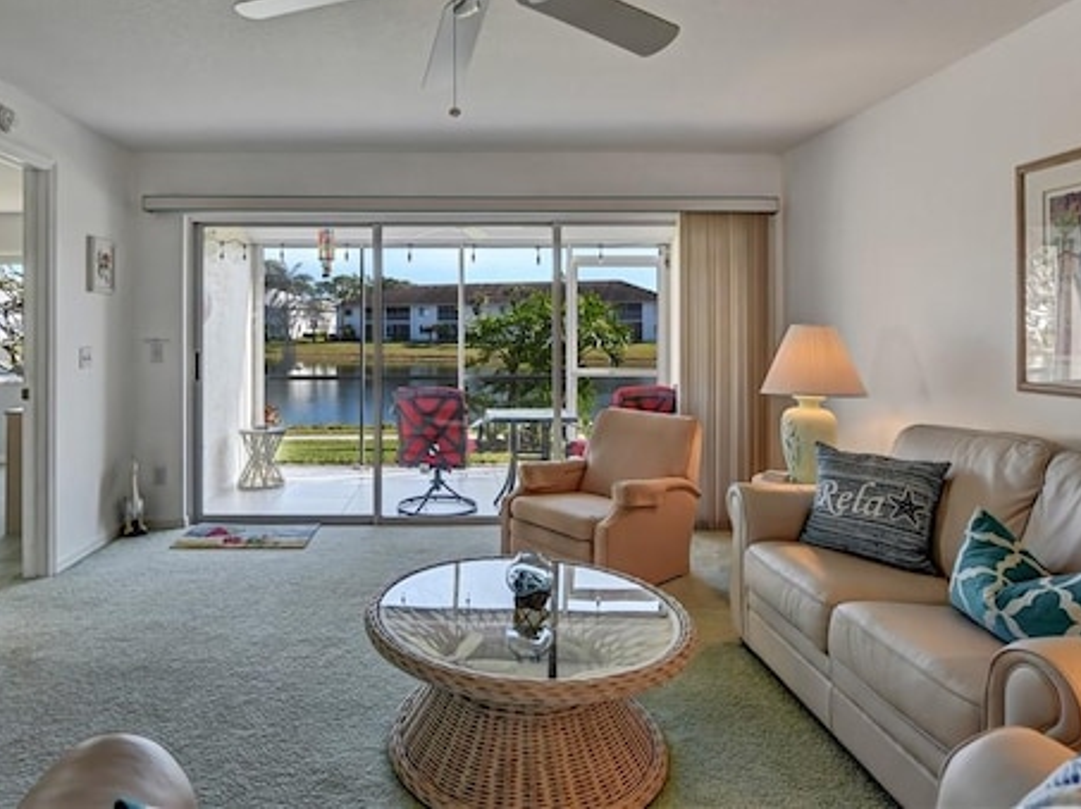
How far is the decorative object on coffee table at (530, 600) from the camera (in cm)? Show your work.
Edges: (531, 552), (527, 660)
True span ≈ 33.5 cm
Span in pixels = sqrt((531 - 527)^2 + (660 - 552)^2) = 108 px
Focal length ≈ 770 px
Depth = focal length * true span / span in pixels = 770 * 33.5 / 108 = 238.8 cm
